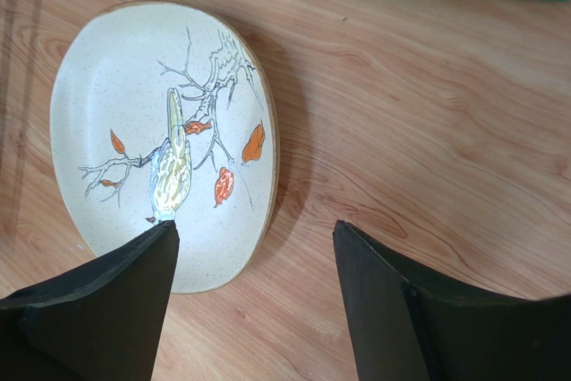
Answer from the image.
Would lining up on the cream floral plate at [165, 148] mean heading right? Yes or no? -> No.
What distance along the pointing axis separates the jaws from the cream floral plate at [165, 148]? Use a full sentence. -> The fingertips would draw level with the cream floral plate at [165, 148] after a forward move of 97 millimetres.
